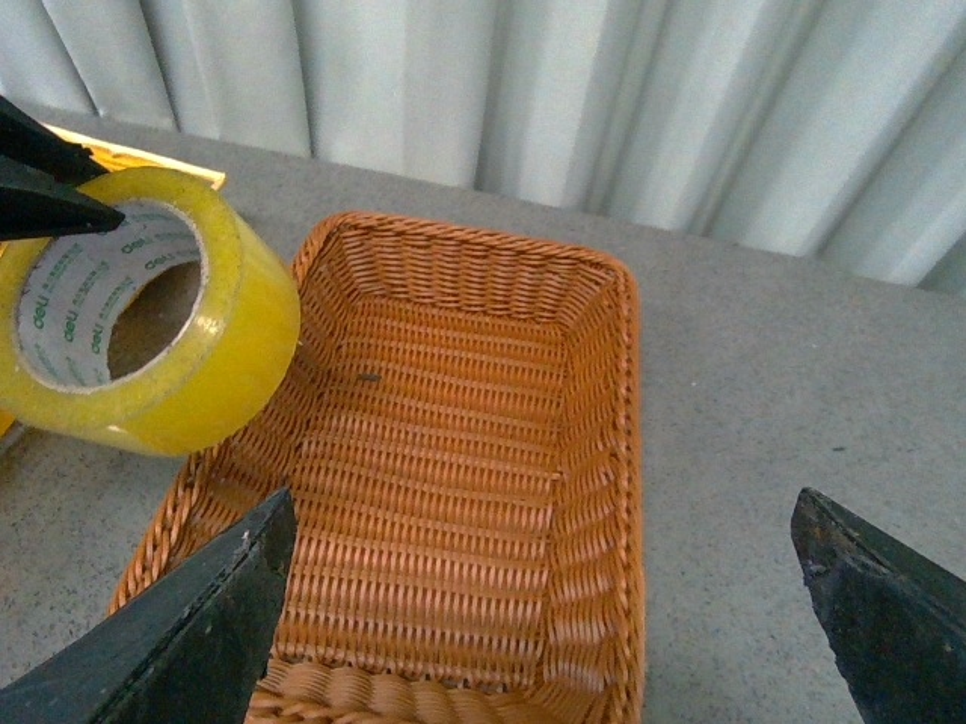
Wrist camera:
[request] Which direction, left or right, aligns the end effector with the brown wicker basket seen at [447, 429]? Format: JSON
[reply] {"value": "left"}
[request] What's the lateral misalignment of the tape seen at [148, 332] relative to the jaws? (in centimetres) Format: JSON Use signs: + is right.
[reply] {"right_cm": -16.4}
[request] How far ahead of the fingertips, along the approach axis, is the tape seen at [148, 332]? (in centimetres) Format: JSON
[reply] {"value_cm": 17.3}
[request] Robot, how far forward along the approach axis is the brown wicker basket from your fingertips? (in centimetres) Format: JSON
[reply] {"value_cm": 25.4}
